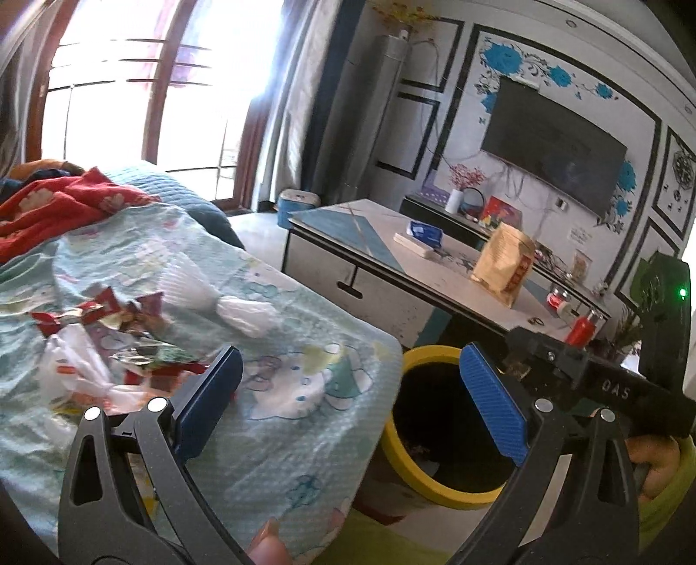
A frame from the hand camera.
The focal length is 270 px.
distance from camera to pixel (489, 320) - 28.7 inches.
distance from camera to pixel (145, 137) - 43.1 inches.
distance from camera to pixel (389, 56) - 66.2 inches.
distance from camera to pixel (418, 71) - 75.9 inches.
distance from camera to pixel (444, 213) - 75.8 inches.
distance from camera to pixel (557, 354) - 4.8 inches.
